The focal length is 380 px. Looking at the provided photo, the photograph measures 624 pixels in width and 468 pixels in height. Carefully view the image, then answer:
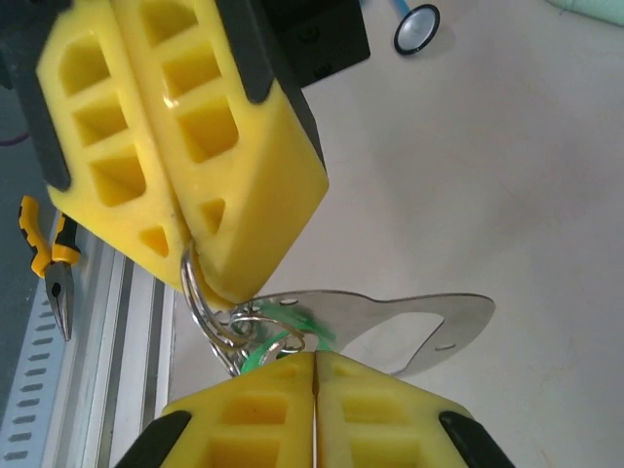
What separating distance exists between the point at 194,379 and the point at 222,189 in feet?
0.735

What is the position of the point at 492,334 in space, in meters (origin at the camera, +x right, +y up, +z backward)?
(0.110, -0.061, -0.229)

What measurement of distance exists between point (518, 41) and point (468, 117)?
3.73 inches

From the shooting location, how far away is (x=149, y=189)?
7.1 centimetres

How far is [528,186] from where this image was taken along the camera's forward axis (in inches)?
10.49

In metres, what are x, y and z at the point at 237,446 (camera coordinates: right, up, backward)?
(-0.011, -0.033, -0.059)

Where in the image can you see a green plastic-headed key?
(282, 338)

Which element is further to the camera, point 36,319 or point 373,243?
point 36,319

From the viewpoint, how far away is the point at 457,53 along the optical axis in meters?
0.338

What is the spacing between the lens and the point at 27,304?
1.026 feet

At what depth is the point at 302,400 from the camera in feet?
0.222

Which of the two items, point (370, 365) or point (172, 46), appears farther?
point (370, 365)

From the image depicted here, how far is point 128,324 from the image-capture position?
28.5 centimetres

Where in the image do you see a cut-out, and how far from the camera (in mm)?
(419, 327), 240 mm

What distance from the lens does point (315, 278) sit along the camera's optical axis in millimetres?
270

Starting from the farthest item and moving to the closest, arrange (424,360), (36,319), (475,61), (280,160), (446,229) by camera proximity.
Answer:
(475,61)
(36,319)
(446,229)
(424,360)
(280,160)

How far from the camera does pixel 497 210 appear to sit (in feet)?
0.865

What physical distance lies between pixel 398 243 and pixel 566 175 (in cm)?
12.6

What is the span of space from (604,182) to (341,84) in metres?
0.219
